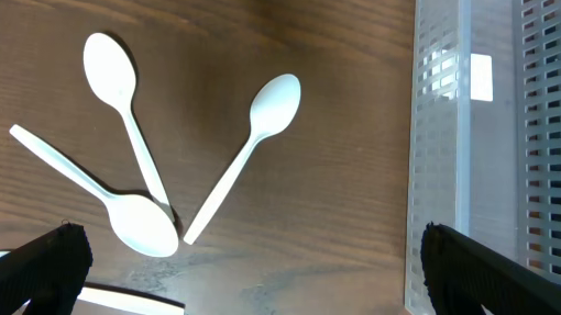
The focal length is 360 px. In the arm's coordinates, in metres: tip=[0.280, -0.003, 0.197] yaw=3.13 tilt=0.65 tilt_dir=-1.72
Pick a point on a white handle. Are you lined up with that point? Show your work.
White handle: at (220, 190)
Going straight down, the gripper lands at: (223, 203)
Error right in the image ≈ -0.003 m
Error up in the image ≈ 0.011 m
Image right, in the arm's axes = (cos(yaw), sin(yaw)) = (cos(3.13), sin(3.13)) = (-1.000, 0.012)
Image up, in the arm's axes = (-sin(yaw), cos(yaw)) = (-0.012, -1.000)
Move = error right × image right + error up × image up = -0.003 × (-1.000, 0.012) + 0.011 × (-0.012, -1.000) = (0.003, -0.011) m
Target = tip + move = (0.280, -0.003) + (0.003, -0.011) = (0.283, -0.014) m
Length of the move = √(0.003² + (-0.011)²) = 0.011 m
Lined up (within 0.02 m)? 0.011 < 0.02, so yes
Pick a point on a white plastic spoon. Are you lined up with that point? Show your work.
White plastic spoon: at (276, 101)
Going straight down, the gripper lands at: (223, 203)
Error right in the image ≈ 0.044 m
Error up in the image ≈ 0.089 m
Image right, in the arm's axes = (cos(yaw), sin(yaw)) = (cos(3.13), sin(3.13)) = (-1.000, 0.012)
Image up, in the arm's axes = (-sin(yaw), cos(yaw)) = (-0.012, -1.000)
Move = error right × image right + error up × image up = 0.044 × (-1.000, 0.012) + 0.089 × (-0.012, -1.000) = (-0.045, -0.088) m
Target = tip + move = (0.280, -0.003) + (-0.045, -0.088) = (0.235, -0.091) m
Length of the move = √((-0.045)² + (-0.088)²) = 0.099 m
Lined up (within 0.02 m)? 0.099 ≥ 0.02, so no
